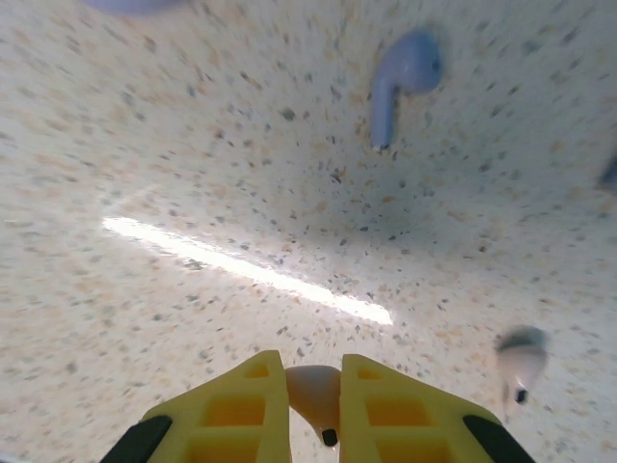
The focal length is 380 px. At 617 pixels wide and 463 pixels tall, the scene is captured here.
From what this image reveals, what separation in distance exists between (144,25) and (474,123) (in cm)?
10.2

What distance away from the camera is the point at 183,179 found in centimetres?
12.5

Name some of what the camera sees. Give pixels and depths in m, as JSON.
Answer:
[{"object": "pink bud", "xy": [310, 394], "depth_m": 0.084}]

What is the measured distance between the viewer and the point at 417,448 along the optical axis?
0.191 ft

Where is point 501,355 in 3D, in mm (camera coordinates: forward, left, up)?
(137, -70, -44)

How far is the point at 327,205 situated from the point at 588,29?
8.7 cm

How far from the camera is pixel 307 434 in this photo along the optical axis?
0.515 feet

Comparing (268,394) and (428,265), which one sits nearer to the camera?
(268,394)

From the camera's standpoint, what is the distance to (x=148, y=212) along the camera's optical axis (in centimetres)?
13.0

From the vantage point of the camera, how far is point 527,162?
11.5cm

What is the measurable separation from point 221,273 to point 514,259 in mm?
101

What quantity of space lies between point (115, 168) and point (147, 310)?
0.177 ft

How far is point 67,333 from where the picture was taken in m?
0.149

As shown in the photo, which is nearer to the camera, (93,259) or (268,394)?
(268,394)

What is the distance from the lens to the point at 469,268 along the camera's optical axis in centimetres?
12.7

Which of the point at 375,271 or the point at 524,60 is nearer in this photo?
the point at 524,60

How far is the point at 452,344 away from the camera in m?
0.138

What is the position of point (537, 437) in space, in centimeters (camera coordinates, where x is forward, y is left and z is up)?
(14.8, -9.1, -8.0)
